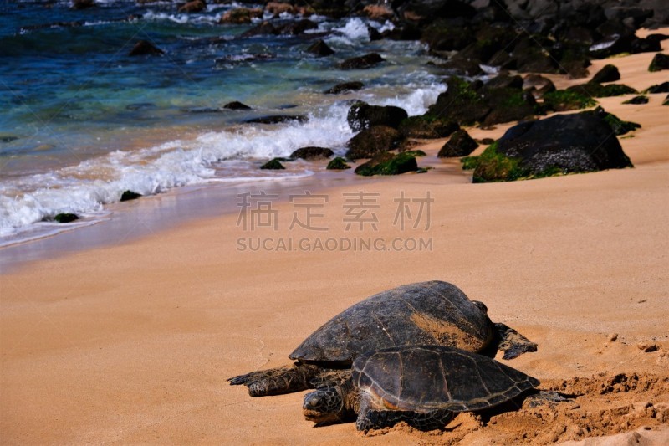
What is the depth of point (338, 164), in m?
10.984
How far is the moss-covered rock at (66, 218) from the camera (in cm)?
848.4
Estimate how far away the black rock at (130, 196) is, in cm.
950.8
